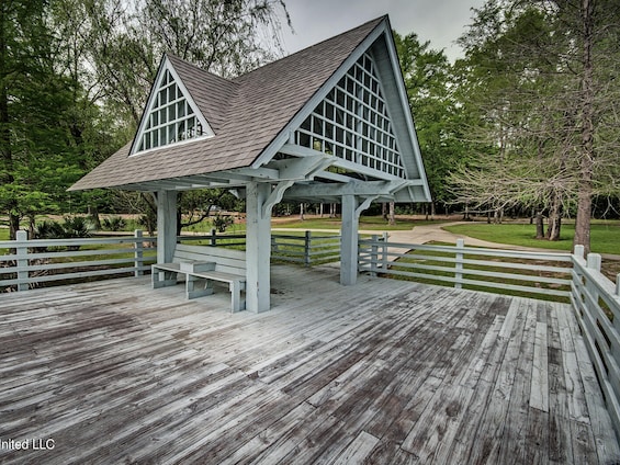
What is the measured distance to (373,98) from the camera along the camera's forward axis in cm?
628

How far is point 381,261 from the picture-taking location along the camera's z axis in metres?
8.46

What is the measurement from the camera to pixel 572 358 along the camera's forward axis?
3522mm

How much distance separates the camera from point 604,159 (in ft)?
21.5

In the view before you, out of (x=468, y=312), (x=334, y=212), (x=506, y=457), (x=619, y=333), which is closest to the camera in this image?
(x=506, y=457)

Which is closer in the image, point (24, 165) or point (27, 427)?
point (27, 427)

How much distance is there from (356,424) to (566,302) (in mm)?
7406

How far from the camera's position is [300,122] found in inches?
159

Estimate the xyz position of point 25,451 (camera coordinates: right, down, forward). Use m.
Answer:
(-1.89, 1.46, 1.97)

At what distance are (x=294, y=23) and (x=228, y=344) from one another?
9.84 meters

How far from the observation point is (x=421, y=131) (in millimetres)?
18600

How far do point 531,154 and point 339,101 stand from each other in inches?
297

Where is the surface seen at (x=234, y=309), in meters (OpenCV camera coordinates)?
(-1.22, 1.25, 4.76)

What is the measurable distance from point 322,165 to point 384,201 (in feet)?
16.2

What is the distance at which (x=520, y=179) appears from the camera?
771 cm

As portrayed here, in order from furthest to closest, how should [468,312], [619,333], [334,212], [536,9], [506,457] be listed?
[334,212] > [536,9] > [468,312] > [619,333] > [506,457]

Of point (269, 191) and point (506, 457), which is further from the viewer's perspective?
point (269, 191)

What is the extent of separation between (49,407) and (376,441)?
2.62m

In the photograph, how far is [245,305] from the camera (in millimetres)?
5030

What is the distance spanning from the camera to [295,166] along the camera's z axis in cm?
429

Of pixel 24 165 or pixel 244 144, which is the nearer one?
pixel 244 144

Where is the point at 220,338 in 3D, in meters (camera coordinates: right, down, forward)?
(-1.17, 1.37, 3.83)

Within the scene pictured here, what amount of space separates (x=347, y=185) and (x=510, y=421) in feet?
17.4
